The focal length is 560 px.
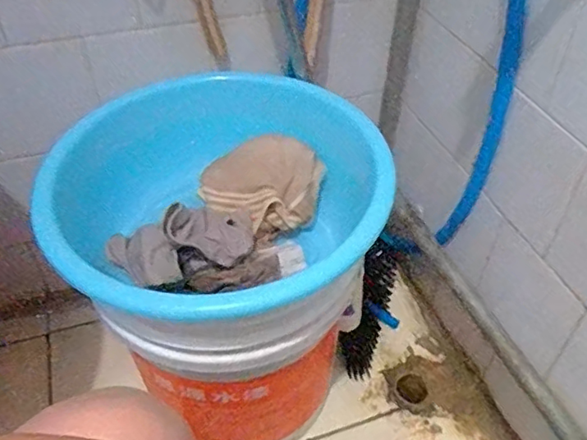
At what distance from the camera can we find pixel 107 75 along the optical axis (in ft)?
2.55

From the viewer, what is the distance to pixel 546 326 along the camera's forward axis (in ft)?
2.10

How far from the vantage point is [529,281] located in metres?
0.66

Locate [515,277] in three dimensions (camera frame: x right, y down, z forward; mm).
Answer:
(273, 71, 682)

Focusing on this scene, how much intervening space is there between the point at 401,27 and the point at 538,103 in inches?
10.25

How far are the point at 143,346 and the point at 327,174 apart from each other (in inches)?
10.66

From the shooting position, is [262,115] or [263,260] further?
[262,115]

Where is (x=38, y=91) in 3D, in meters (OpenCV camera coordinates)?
(-0.340, -0.171, 0.753)

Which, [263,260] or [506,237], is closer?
[263,260]

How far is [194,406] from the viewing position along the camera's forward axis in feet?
2.05

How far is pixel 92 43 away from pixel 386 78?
401 millimetres

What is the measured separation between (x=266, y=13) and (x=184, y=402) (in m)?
0.49

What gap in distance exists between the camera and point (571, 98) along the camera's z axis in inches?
20.91

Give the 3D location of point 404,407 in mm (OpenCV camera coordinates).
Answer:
(164, 278, 822)

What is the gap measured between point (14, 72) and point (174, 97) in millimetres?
227

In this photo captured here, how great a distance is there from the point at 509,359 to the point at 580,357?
8.0cm

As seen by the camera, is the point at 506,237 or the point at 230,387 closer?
the point at 230,387

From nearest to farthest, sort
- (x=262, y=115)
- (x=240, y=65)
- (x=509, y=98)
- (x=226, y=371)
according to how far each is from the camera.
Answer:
(x=226, y=371)
(x=509, y=98)
(x=262, y=115)
(x=240, y=65)

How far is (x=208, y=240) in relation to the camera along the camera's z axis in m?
0.53

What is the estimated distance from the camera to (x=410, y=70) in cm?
78.4

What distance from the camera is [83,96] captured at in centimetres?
79.5

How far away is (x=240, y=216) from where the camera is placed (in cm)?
60.0

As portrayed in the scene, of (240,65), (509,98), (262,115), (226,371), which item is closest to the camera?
(226,371)
